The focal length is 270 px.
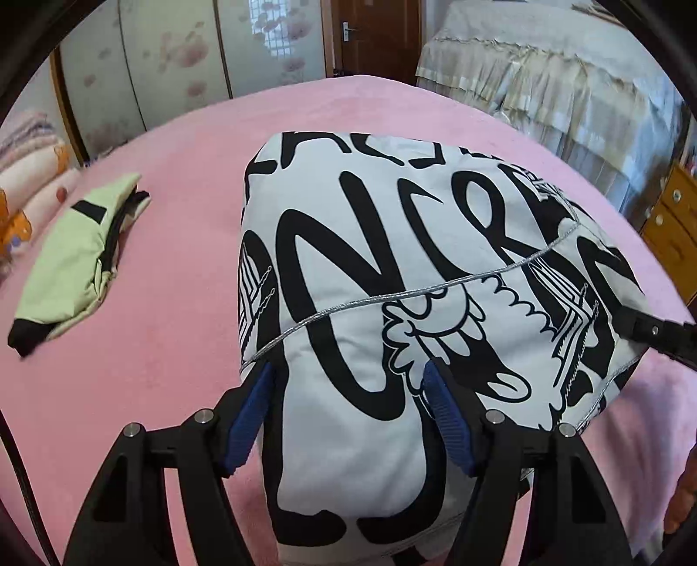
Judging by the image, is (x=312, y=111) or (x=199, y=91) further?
(x=199, y=91)

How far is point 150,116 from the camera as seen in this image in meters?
1.260

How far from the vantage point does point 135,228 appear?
0.748 ft

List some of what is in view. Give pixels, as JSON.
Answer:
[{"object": "covered bed", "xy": [558, 79]}, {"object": "folded light-green garment", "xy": [74, 266]}]

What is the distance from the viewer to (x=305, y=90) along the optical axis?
71.2 cm

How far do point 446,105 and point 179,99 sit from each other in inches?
75.15

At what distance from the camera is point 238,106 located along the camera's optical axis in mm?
660

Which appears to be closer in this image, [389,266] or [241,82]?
[389,266]

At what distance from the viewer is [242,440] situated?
68 mm

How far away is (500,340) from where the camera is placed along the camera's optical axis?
4.91 inches

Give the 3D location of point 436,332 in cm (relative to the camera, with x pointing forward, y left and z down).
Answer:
(12.2, -4.2, 1.8)

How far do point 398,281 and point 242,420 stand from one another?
9.2 cm

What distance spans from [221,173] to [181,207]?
0.258 ft

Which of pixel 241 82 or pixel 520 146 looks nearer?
pixel 520 146

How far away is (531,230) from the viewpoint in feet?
0.526

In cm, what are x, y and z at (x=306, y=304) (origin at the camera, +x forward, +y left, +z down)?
(11.6, 1.7, 0.4)

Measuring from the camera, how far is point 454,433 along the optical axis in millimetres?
71

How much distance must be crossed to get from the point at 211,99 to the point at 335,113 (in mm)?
1700
